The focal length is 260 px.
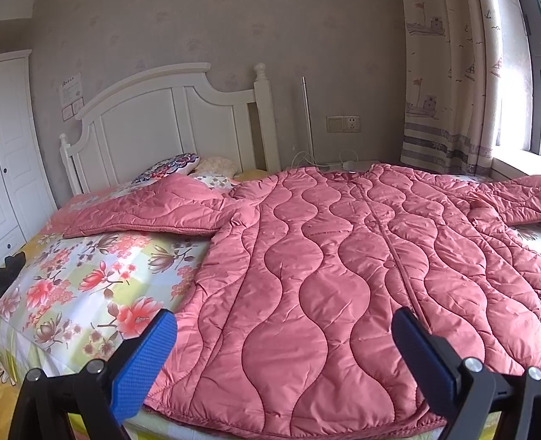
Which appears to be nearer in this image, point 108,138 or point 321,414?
point 321,414

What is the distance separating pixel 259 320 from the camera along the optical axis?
241 mm

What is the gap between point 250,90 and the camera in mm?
1148

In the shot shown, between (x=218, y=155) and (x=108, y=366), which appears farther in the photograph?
(x=218, y=155)

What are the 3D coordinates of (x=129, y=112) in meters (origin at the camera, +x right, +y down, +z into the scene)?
(-0.815, -0.628, 1.248)

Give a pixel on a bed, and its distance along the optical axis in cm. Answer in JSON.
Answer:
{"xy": [94, 285], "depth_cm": 31.7}

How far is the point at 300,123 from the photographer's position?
4.040ft

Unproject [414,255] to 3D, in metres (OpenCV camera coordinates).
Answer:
(0.180, 0.042, 0.287)

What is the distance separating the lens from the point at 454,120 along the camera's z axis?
673mm

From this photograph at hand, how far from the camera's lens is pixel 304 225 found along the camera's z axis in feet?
1.30

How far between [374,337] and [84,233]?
54.3 centimetres

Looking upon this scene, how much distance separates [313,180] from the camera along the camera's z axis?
0.58 metres

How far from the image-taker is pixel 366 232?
350 mm

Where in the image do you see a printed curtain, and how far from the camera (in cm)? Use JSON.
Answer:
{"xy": [445, 67], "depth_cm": 67.1}

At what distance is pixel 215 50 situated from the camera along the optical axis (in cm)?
110.0

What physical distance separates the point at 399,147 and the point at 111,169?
5.595ft

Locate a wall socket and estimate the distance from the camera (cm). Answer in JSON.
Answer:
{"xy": [343, 124], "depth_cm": 120.4}

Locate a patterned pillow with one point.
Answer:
(168, 168)

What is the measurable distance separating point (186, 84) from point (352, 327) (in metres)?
1.34

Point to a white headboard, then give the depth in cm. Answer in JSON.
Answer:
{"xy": [168, 121], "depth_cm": 126.0}

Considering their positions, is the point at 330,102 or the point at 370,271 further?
the point at 330,102

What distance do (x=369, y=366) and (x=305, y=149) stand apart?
1.22 m
